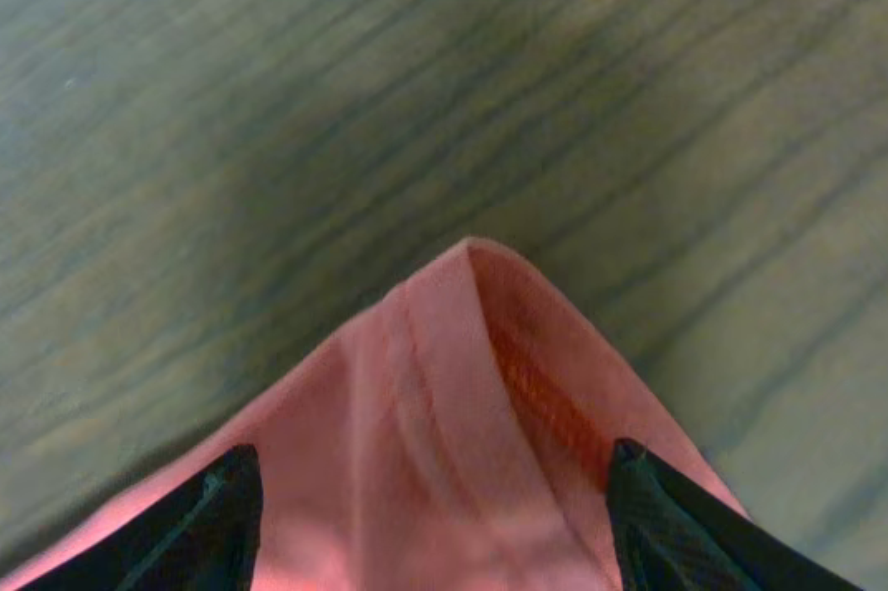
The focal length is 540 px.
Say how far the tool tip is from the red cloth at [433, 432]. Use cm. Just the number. 1.1
